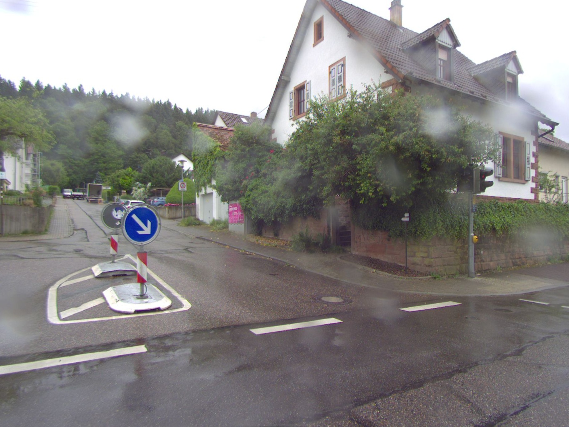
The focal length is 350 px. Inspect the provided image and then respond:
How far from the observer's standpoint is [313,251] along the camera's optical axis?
12345 mm

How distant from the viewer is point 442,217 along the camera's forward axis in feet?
32.5

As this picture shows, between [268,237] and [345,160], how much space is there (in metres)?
6.69

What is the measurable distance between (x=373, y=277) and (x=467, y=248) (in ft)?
10.4

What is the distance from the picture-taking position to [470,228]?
1089 cm

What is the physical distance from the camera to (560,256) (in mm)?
13738

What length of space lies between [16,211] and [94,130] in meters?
14.1

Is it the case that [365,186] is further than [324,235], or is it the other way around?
[324,235]

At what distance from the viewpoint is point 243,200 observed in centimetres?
1634

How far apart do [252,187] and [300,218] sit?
122 inches

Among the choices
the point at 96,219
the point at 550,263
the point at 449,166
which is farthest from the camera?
the point at 550,263

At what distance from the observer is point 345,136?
380 inches

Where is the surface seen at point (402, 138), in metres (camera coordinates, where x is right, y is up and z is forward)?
(2.96, 1.80, 8.97)

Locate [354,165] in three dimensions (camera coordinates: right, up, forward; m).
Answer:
(1.88, 1.23, 9.52)

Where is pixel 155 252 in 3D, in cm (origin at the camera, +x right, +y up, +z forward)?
(-223, -64, 598)

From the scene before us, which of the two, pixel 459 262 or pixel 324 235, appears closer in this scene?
pixel 459 262

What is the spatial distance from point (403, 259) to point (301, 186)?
3.69 meters

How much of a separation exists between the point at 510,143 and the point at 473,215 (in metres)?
8.56

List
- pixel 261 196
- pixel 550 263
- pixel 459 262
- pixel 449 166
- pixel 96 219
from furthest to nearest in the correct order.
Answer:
pixel 261 196 → pixel 550 263 → pixel 459 262 → pixel 449 166 → pixel 96 219

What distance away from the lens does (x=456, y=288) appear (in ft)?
26.9

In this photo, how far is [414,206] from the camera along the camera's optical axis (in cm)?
1001

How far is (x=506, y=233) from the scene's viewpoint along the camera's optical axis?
12.2m

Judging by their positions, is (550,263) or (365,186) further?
(550,263)
